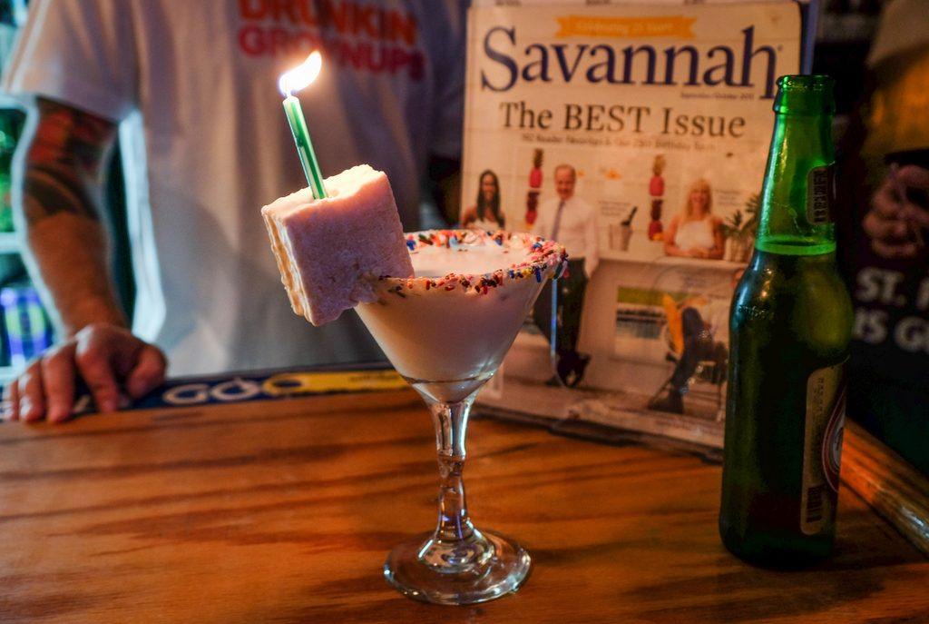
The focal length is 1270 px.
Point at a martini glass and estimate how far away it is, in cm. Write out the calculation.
Position in the image: (448, 378)
Endpoints: (448, 603), (464, 230)
Size in the image = √((464 − 448)² + (603 − 230)²) = 373 px
Physical size ≈ 17.6 cm
Depth = focal length × physical size / size in the image = 1270 × 17.6 / 373 = 59.9 cm
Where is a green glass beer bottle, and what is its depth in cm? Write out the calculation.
Position in the image: (789, 351)
Endpoints: (775, 562), (805, 75)
Size in the image = √((805 − 775)² + (562 − 75)²) = 488 px
Physical size ≈ 22.6 cm
Depth = focal length × physical size / size in the image = 1270 × 22.6 / 488 = 58.8 cm
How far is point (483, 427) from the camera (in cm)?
77.1
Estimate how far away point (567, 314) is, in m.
0.754
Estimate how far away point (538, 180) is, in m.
0.749
